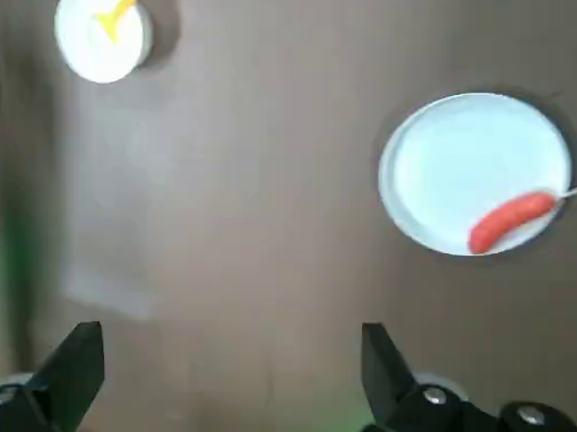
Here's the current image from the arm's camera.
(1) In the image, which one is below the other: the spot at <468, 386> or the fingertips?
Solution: the spot at <468, 386>
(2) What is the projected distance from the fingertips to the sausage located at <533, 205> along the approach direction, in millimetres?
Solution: 293 mm
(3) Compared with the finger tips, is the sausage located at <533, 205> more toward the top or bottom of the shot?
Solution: top
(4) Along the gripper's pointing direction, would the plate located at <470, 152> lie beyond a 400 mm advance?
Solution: no
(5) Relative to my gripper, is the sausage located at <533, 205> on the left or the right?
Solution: right
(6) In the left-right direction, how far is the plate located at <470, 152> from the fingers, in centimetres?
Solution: right 23.6 cm
